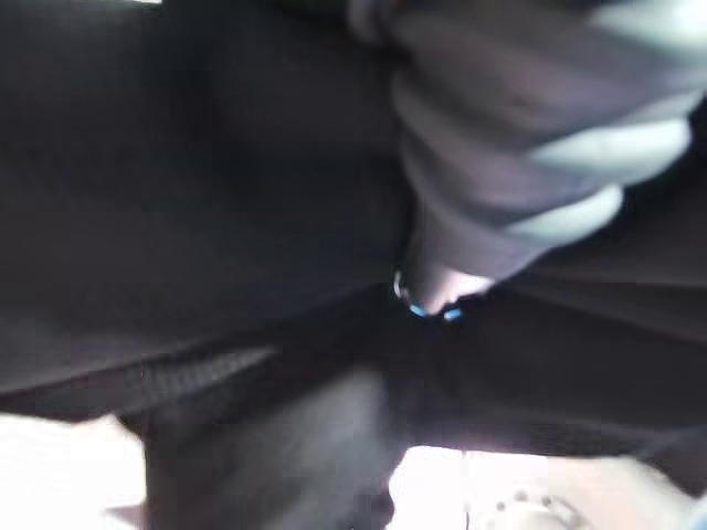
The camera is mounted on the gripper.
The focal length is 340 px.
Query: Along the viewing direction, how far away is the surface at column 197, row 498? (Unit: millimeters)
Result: 92
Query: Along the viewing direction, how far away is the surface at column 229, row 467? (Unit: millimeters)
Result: 92
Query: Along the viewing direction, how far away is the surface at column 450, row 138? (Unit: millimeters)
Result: 59
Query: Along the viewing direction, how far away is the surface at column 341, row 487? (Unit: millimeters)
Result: 108
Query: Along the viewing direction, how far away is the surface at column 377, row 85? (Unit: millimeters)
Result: 74
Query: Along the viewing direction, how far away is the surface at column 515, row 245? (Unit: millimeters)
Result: 71
